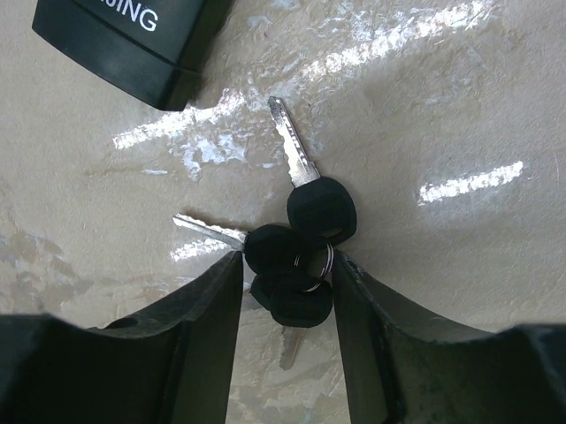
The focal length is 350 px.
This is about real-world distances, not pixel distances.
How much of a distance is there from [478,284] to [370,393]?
0.09 meters

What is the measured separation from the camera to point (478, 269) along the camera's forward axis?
5.53 inches

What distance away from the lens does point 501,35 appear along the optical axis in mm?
114

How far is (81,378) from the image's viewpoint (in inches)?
1.59

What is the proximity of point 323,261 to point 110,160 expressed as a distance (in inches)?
4.27

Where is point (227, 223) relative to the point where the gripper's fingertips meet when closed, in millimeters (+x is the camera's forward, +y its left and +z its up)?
(9, 27, 15)

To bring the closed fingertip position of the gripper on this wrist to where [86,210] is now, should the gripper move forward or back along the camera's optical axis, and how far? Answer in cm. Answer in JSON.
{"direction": "forward", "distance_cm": 2.4}

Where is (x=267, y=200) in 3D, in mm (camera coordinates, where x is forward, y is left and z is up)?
(151, 10, 7)

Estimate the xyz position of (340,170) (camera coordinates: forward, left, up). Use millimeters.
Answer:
(140, -20, 19)

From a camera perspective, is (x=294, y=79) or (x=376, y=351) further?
(x=294, y=79)

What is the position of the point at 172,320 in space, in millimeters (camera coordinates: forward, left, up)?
(77, 26, -23)

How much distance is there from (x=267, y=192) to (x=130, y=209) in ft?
0.23

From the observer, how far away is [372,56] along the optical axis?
0.12 metres

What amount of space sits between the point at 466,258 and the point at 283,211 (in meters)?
0.08

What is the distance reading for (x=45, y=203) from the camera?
0.18 metres

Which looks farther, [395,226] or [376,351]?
[395,226]

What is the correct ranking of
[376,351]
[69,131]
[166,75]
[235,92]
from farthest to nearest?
[69,131]
[235,92]
[166,75]
[376,351]

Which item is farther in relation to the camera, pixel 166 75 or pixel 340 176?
pixel 340 176

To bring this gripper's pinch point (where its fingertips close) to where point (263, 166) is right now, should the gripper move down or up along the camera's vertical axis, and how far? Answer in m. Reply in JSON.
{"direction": "up", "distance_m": 0.039}

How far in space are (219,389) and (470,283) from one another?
107mm

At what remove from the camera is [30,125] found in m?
0.16

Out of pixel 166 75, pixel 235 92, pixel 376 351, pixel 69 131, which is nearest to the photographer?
pixel 376 351

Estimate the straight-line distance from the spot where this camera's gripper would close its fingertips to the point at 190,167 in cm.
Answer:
5.8

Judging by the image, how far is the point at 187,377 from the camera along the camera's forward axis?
6.9 cm

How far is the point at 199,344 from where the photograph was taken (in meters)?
0.08

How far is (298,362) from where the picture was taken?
0.574ft
